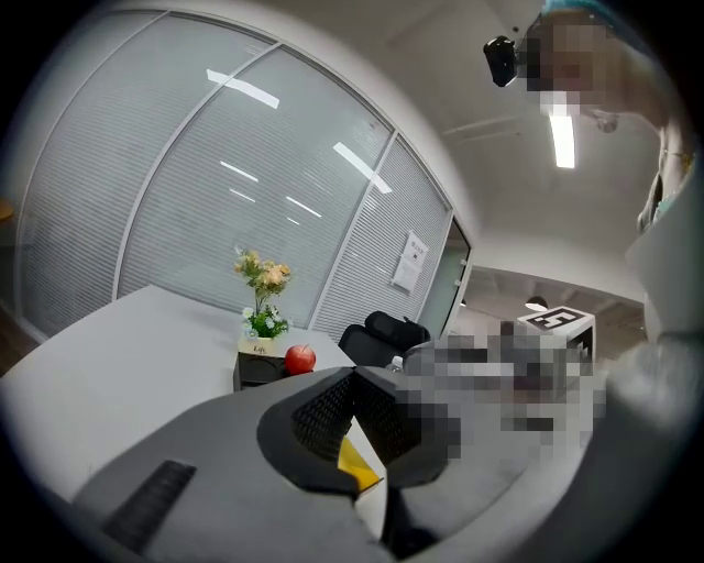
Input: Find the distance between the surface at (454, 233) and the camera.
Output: 2.07 meters
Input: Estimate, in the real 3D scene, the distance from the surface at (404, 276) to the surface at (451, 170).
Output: 1.48 meters
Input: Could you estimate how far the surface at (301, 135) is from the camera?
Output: 0.74 meters
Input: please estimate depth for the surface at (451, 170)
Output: 1.58 meters
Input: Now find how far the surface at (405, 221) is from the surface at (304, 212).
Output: 0.86 meters
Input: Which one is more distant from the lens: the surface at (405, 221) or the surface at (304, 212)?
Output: the surface at (405, 221)
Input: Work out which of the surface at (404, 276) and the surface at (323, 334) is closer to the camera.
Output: the surface at (323, 334)
